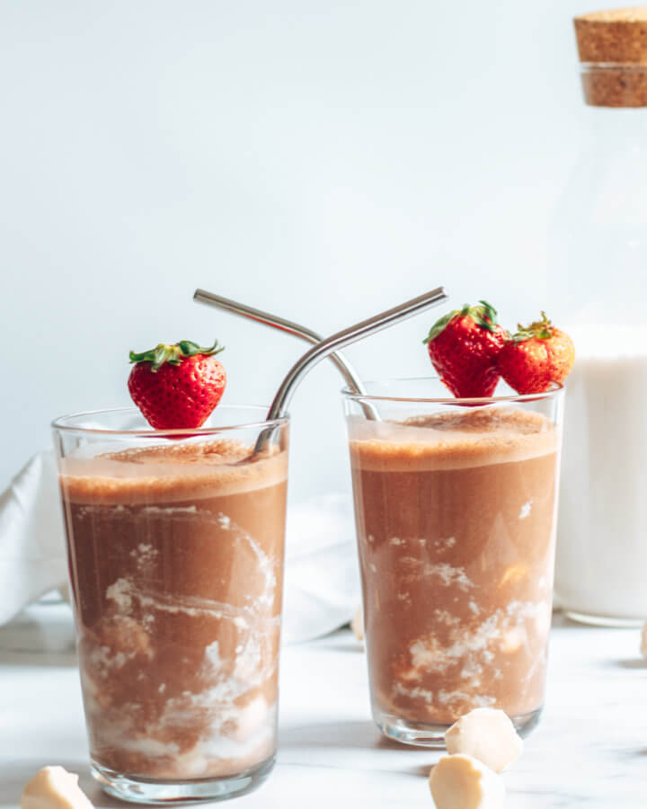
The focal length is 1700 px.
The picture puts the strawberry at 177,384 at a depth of 58 cm.
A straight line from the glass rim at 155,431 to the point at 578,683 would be 24 cm long.
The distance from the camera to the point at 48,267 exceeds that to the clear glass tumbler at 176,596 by 28 cm.
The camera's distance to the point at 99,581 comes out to 57 cm.
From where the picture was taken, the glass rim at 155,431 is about 56 cm away.
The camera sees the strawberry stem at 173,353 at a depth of 58 cm.
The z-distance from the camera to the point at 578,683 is 70 cm.
